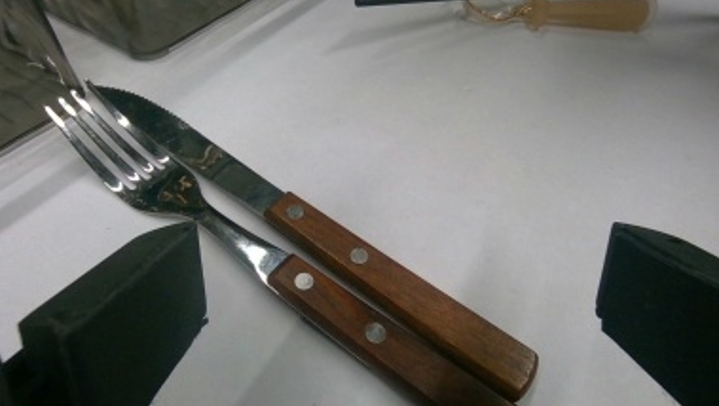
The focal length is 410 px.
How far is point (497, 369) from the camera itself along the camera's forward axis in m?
0.114

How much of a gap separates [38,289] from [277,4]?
0.192 metres

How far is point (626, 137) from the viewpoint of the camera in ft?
0.650

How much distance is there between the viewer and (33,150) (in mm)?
159

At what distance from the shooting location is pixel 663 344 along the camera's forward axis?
70 millimetres

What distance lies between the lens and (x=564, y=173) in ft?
0.586

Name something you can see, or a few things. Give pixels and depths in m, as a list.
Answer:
- wooden-handled steel knife (340, 257): 0.132 m
- wooden-handled steel fork (245, 253): 0.136 m

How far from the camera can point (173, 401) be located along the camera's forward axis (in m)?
0.111

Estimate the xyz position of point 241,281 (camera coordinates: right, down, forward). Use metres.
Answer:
(-0.038, 0.026, 0.134)

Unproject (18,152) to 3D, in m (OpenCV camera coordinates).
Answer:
(-0.132, -0.019, 0.158)

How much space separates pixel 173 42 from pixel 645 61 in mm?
266

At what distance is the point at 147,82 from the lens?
0.621ft

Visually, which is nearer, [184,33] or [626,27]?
[184,33]

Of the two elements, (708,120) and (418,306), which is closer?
(418,306)

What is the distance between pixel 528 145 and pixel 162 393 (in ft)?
0.562

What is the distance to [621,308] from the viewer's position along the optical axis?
0.077 metres

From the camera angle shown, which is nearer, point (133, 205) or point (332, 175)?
point (133, 205)

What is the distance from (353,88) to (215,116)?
66 millimetres
